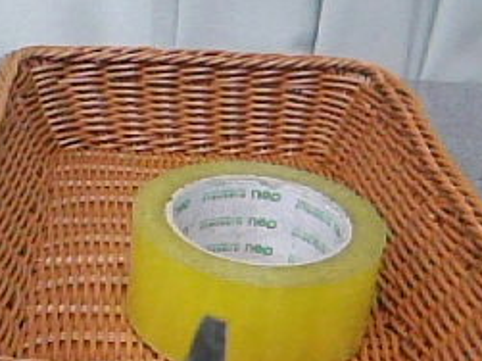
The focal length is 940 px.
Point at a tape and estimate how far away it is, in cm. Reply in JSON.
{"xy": [271, 248], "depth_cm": 45.5}
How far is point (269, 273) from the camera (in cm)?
36.7
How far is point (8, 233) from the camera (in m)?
0.443
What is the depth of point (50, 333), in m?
0.414
